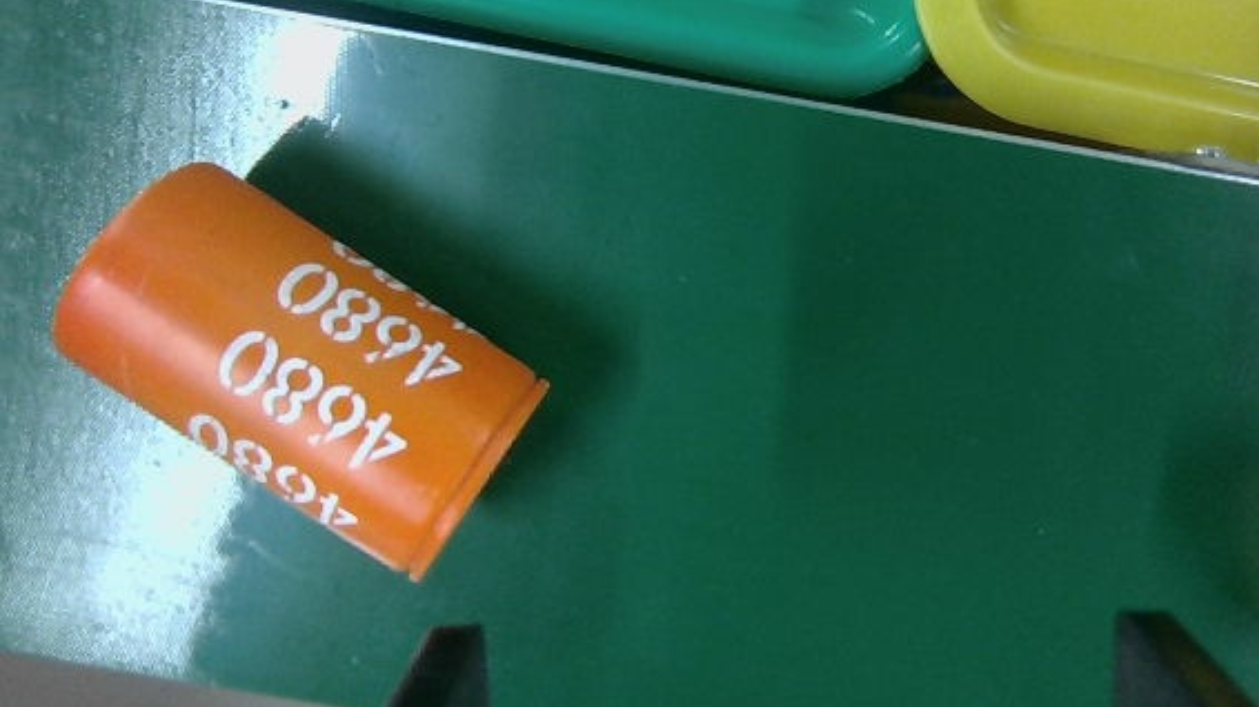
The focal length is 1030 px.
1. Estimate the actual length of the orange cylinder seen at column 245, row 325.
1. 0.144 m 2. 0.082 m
2. 0.082 m
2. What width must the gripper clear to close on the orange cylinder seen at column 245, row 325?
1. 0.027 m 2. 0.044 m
2. 0.044 m
